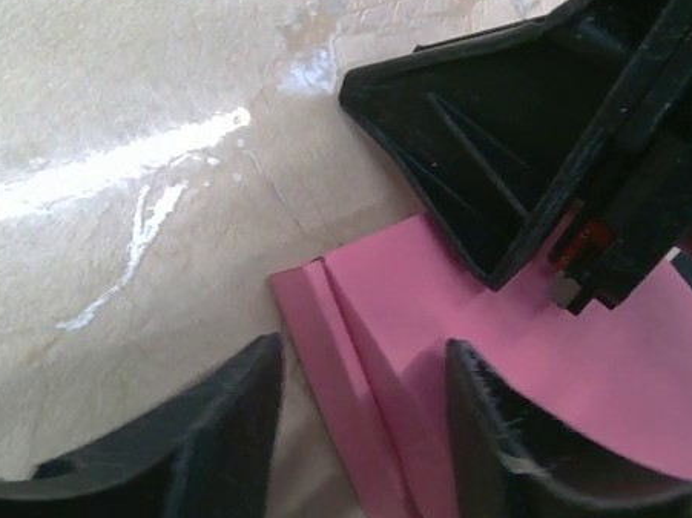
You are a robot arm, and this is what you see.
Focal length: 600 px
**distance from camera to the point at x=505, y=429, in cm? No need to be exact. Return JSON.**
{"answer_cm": 9}

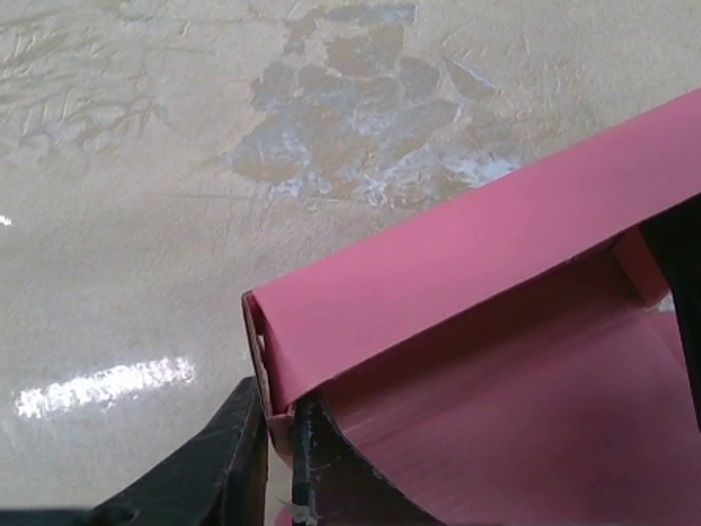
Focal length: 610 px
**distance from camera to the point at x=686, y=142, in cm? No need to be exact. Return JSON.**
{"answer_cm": 13}

